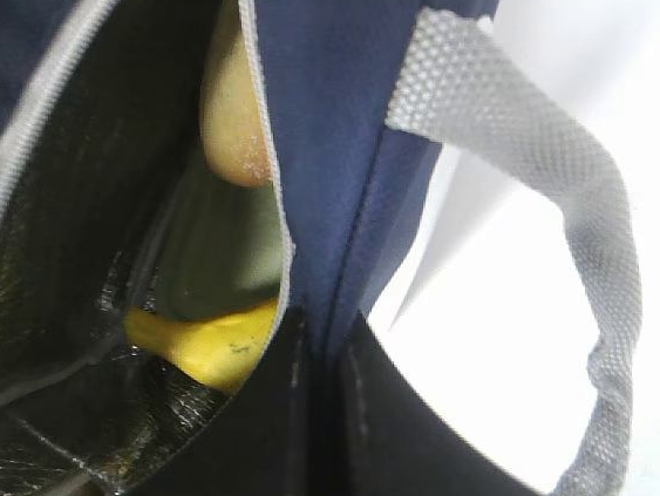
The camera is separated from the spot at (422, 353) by 337 mm.
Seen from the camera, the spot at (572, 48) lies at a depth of 322 mm.
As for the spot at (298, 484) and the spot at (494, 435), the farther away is the spot at (494, 435).
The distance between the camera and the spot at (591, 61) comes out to 323 mm.
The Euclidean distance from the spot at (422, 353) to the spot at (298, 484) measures 280 mm.
